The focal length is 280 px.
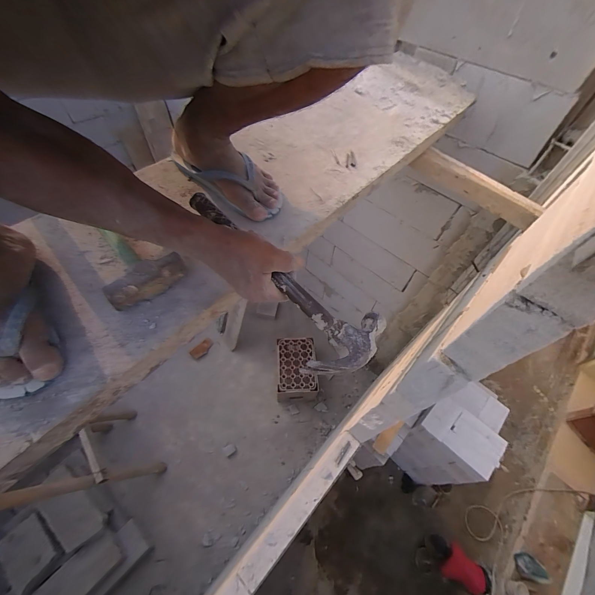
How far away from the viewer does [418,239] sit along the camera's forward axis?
1360 millimetres

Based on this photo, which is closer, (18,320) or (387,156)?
(18,320)

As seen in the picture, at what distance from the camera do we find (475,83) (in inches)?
34.41

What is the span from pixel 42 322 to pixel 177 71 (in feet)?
1.048

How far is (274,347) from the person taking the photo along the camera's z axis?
2614 millimetres

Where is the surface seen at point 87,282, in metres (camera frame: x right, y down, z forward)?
(-0.286, -0.021, 0.383)

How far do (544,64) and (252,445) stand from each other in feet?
8.004

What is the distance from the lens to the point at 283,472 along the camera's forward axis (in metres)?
2.022

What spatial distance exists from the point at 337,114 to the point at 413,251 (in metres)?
0.897

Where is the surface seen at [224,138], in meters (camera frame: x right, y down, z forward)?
(-0.115, -0.252, 0.444)

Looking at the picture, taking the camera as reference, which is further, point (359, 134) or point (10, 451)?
point (359, 134)

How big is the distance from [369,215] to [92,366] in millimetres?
1402

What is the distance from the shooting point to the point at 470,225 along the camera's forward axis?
1.138 m

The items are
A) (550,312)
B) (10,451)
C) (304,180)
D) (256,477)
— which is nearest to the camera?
(10,451)

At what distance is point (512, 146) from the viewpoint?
89.5 centimetres

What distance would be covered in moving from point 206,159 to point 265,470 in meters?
2.151

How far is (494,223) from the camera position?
3.512 feet

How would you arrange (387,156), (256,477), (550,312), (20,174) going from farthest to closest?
(256,477) > (387,156) > (550,312) > (20,174)

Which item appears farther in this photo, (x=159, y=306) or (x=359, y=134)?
(x=359, y=134)

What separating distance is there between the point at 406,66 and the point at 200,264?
0.934 meters

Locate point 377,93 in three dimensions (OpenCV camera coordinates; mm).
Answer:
(218, -557, 766)

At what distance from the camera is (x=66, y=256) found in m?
0.394

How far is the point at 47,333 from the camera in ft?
1.057
